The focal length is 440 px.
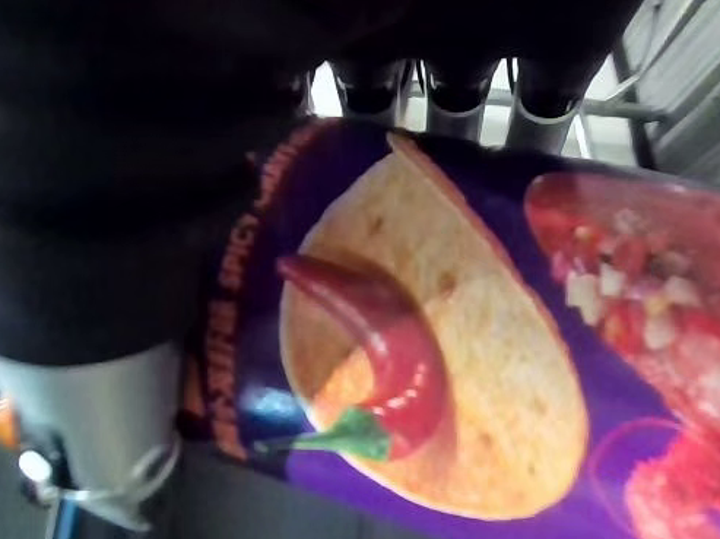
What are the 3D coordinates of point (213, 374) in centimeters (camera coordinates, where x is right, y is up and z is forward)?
(-2.3, -1.7, 7.2)

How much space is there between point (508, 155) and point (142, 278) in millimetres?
57

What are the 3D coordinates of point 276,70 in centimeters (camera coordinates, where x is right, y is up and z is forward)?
(-0.9, 2.2, 5.0)

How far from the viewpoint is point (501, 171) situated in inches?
2.70

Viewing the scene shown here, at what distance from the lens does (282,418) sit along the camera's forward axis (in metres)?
0.069

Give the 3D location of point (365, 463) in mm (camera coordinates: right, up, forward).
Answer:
(1, -30, 67)

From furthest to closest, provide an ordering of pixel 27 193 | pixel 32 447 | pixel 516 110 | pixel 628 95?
pixel 628 95 → pixel 516 110 → pixel 32 447 → pixel 27 193

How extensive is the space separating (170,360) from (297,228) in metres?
0.027

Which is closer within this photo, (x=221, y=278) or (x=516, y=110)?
(x=221, y=278)

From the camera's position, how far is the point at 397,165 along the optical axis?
7.1 cm

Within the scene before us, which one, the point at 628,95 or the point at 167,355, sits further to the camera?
the point at 628,95

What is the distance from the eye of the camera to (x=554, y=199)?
6.5cm

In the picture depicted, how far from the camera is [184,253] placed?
5.8 centimetres

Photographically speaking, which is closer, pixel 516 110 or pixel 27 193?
pixel 27 193

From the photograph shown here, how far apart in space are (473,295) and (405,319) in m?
0.011

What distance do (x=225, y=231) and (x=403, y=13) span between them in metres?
0.039

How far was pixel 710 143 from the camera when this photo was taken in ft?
2.567

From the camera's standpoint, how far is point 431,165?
7.1 cm

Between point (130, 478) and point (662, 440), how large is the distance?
0.077 m

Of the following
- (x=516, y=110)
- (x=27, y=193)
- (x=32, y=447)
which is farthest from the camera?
(x=516, y=110)

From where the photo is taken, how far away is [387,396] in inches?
2.55

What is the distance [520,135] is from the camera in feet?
0.368
